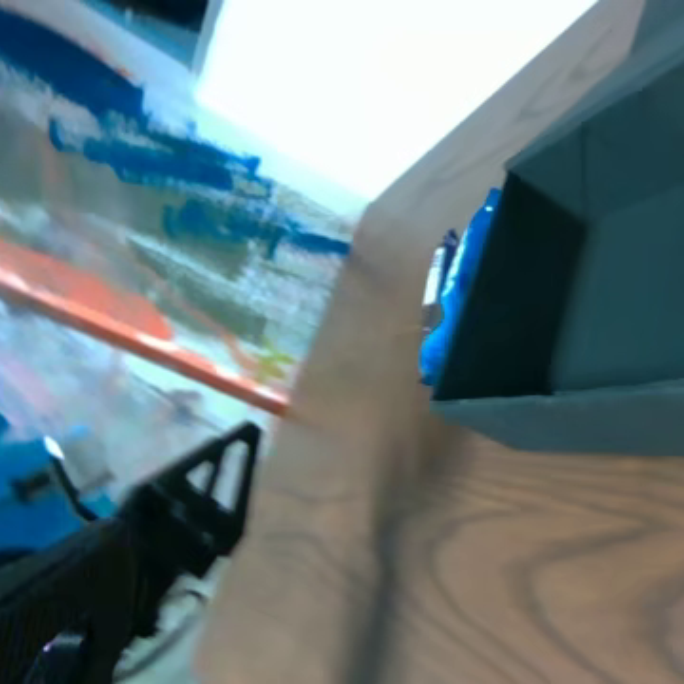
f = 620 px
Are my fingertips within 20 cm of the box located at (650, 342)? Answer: no
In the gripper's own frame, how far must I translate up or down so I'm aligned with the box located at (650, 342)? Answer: down by 7.5 cm
